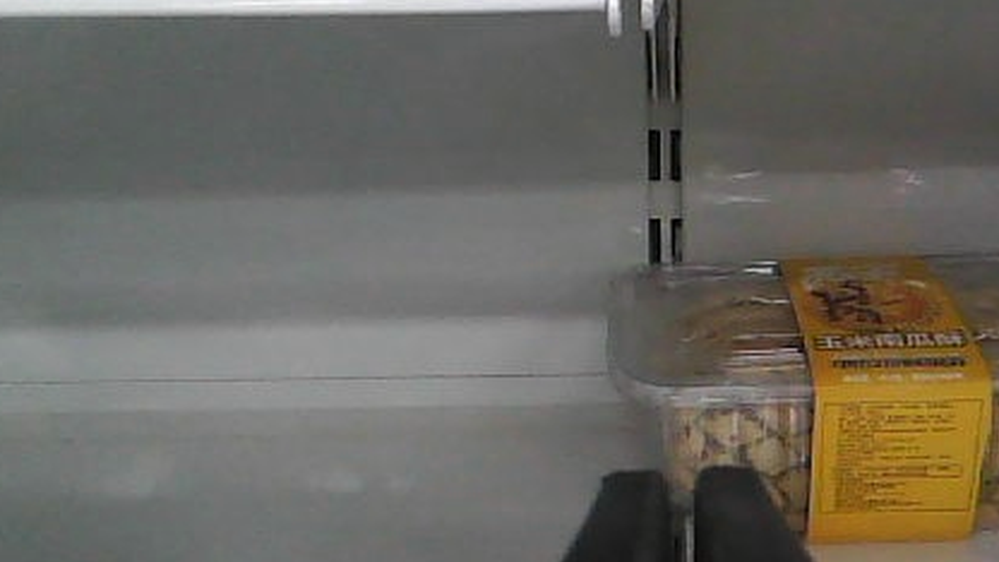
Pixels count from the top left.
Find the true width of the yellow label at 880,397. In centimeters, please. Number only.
7.2
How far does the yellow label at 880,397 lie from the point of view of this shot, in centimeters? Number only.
48.7
